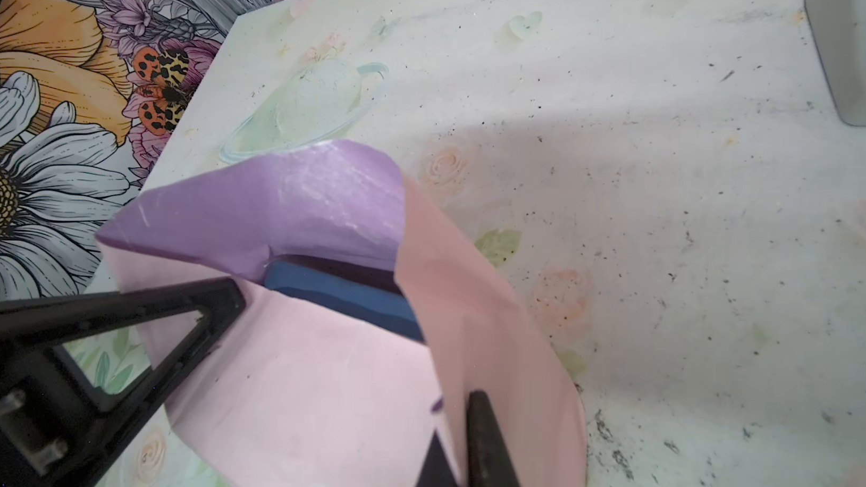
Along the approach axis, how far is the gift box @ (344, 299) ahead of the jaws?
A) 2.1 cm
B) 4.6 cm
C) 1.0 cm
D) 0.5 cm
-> B
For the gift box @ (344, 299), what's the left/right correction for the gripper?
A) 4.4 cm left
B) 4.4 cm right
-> A
